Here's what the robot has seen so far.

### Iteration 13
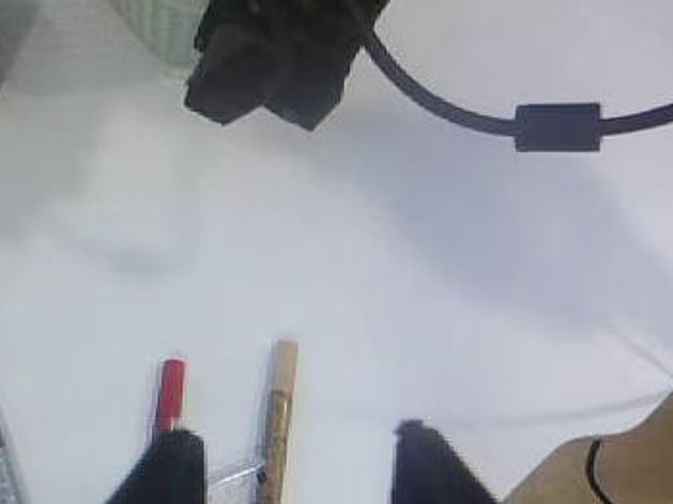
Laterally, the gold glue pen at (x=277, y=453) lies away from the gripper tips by 8 mm to the left.

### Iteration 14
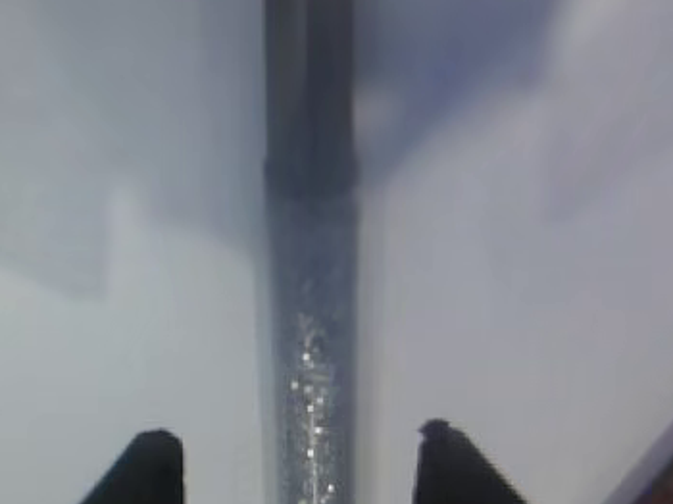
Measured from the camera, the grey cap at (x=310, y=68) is 131 mm away.

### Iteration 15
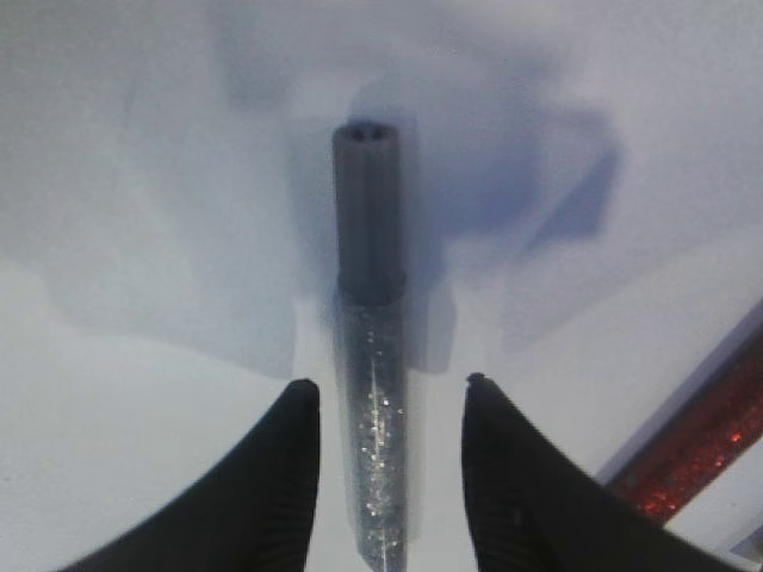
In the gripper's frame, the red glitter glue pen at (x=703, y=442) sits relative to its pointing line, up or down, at 18 mm down.

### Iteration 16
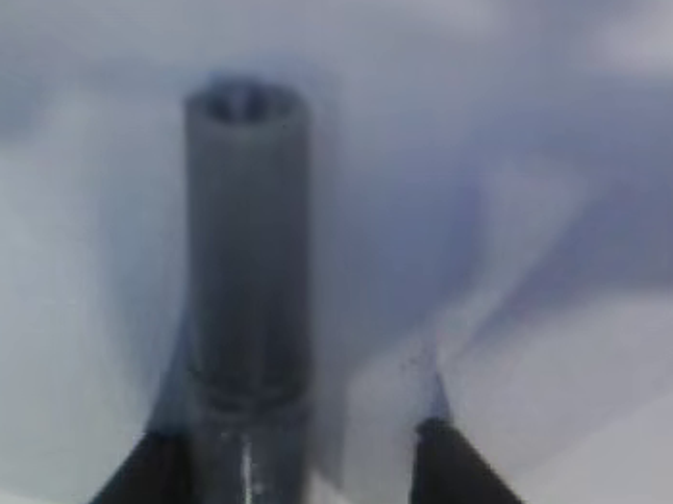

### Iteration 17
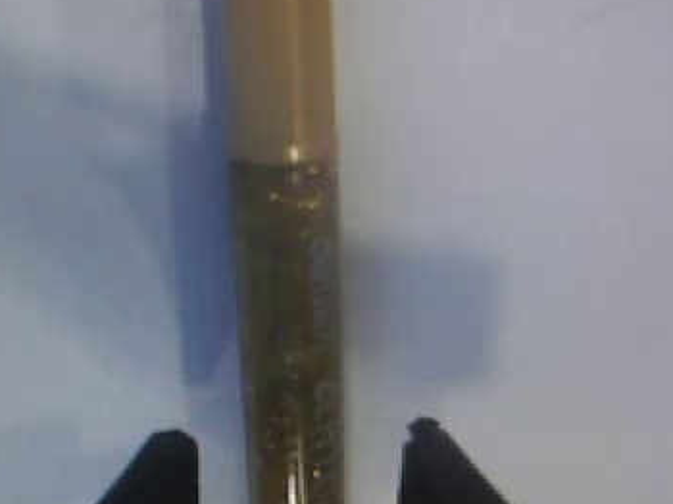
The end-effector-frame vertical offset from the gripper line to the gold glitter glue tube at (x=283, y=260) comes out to 28 mm up.
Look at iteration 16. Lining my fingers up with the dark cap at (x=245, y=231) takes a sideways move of 6 mm to the left.
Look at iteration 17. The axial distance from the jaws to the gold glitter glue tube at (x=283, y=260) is 12 mm.
